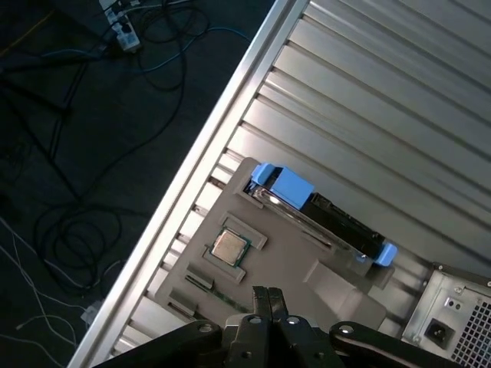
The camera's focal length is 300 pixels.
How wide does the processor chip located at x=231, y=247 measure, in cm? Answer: 3.5 cm
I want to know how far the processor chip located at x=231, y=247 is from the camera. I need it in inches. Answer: 13.9 in
